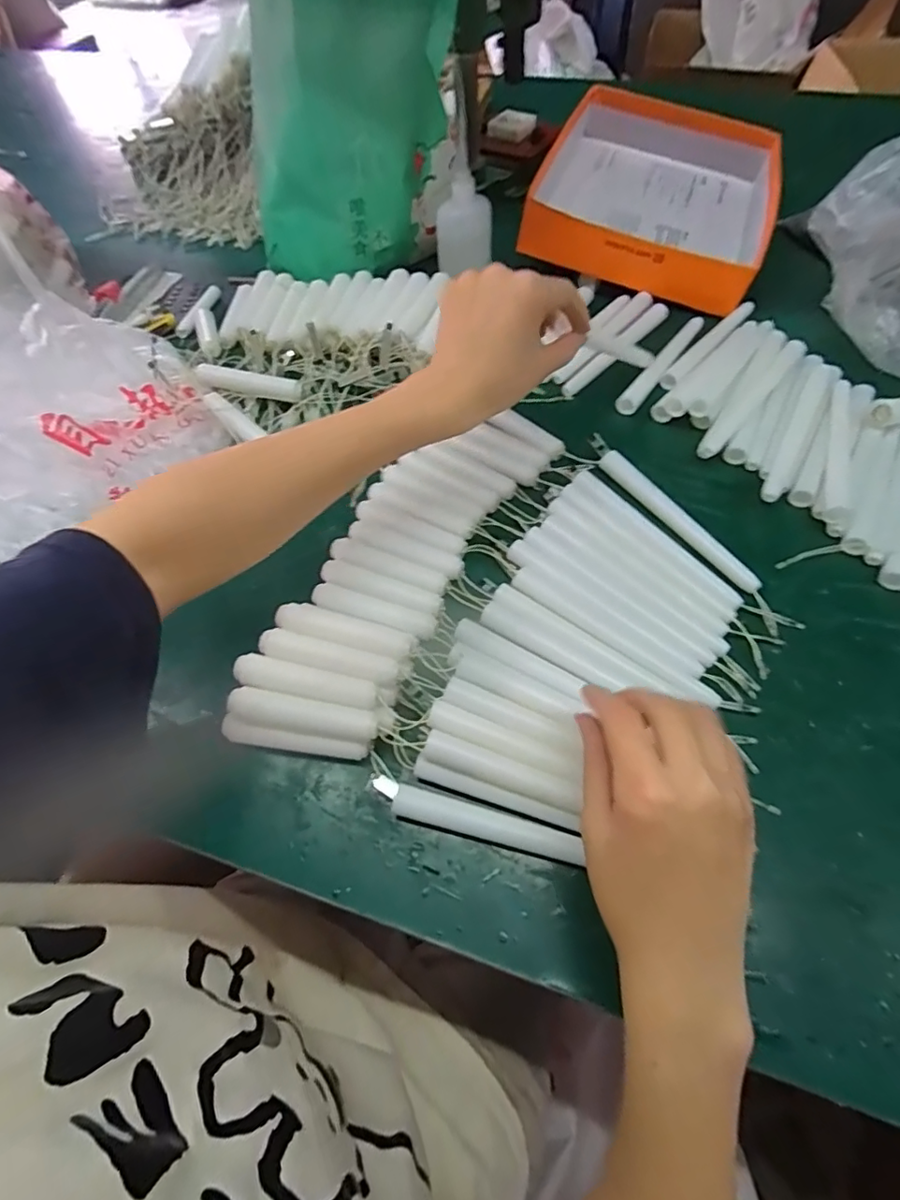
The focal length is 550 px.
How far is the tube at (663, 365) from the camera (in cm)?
51.2
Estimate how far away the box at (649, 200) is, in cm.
60.3
